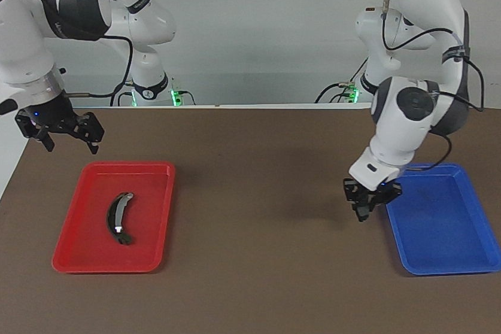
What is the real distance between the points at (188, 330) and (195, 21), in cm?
133.9
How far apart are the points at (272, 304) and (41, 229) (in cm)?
63.7
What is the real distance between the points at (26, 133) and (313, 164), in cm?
72.8
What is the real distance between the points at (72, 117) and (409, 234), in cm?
83.8
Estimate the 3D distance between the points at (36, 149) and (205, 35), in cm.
91.9
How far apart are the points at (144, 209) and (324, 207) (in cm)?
49.7
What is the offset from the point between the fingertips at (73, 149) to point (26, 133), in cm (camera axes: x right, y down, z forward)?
-6.2, -2.6, -5.7
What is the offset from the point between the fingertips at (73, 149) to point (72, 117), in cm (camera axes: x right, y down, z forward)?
4.5, -5.3, -8.8
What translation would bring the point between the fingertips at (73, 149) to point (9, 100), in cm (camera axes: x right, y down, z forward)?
0.2, -6.1, -19.5
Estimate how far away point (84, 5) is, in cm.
57.1
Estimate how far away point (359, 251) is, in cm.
95.0
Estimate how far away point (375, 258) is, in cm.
94.1
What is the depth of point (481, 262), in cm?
93.2
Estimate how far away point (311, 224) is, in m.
0.993
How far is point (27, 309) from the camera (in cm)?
84.8
